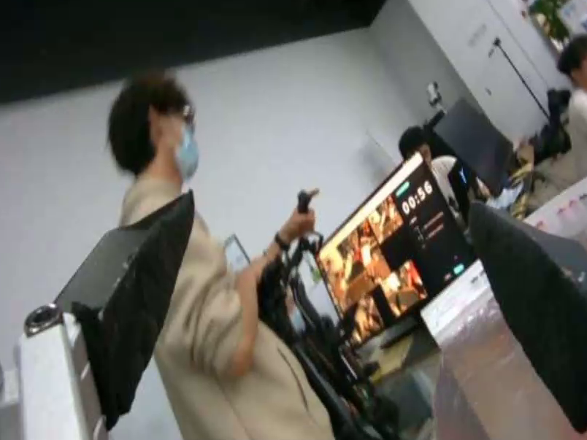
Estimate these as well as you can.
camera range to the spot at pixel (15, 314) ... 2.25 m
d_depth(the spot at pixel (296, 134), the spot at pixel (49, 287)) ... 1.88 m
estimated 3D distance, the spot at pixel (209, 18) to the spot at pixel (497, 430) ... 4.27 m
